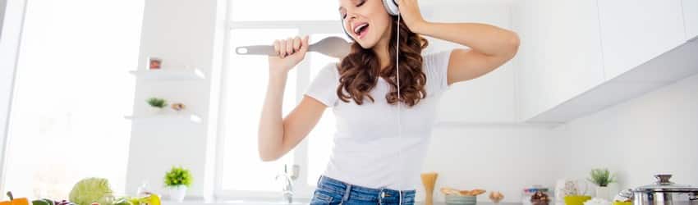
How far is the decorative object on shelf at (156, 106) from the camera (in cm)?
319.7
